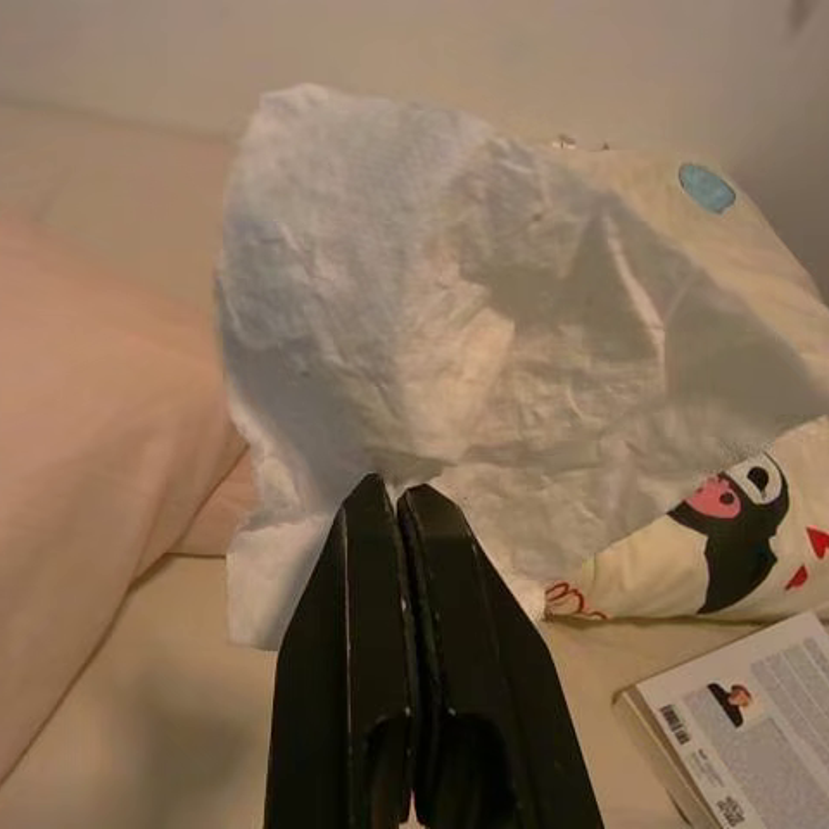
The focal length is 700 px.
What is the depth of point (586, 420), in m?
0.111
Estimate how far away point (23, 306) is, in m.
0.383
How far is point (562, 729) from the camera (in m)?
0.068
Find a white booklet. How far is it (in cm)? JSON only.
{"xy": [760, 733], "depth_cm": 50.0}
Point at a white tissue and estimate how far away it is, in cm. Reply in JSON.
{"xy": [449, 315], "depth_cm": 10.6}
